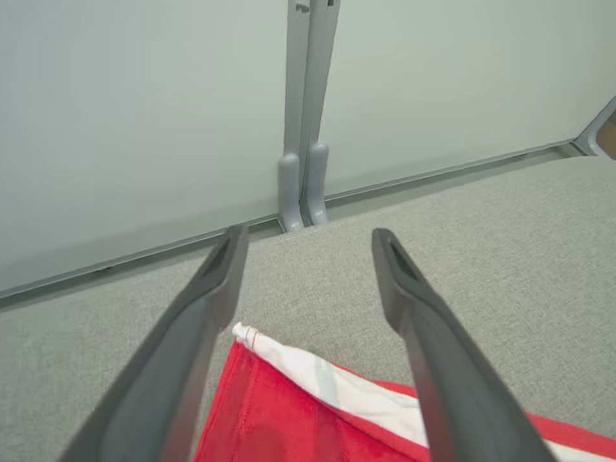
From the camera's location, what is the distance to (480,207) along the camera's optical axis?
354mm

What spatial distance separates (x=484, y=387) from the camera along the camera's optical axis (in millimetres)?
58

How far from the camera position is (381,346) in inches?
9.45

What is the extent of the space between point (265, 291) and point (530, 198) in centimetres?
33.5

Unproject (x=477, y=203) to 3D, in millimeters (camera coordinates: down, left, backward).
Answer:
(-31, -193, -358)

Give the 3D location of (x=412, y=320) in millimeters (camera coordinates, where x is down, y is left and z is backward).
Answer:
(21, -24, -74)

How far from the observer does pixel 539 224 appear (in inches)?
13.70

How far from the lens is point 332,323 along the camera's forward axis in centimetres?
24.7

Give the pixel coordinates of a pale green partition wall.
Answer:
(81,128)

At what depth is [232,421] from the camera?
0.201 metres

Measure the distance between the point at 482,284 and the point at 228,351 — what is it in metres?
0.228

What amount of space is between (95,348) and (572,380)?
1.165ft

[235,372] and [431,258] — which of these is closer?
[235,372]

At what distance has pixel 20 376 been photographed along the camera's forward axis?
19.7 cm

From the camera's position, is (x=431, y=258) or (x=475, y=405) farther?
(x=431, y=258)

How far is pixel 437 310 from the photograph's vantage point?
73 millimetres

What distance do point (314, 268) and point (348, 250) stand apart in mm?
39
